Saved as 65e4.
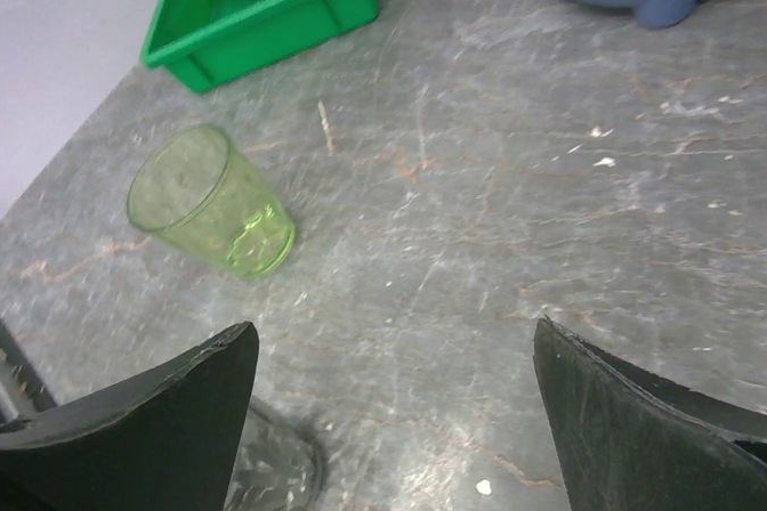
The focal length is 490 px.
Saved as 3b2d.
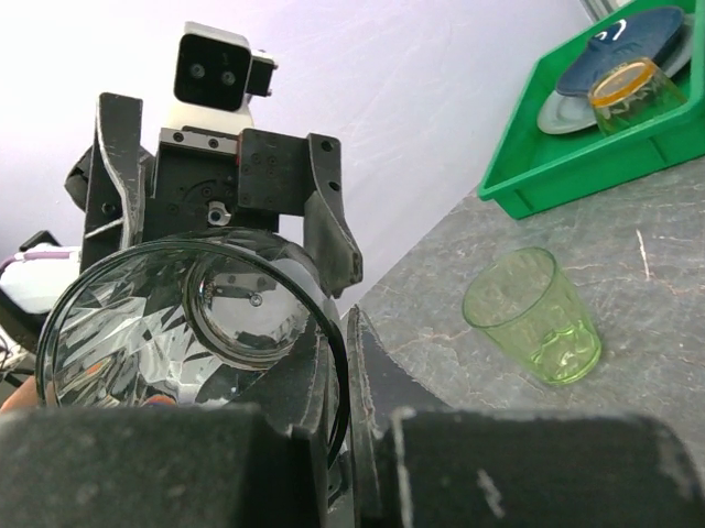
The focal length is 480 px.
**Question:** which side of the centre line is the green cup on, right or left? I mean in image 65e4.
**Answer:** left

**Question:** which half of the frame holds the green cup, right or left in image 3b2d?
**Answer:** right

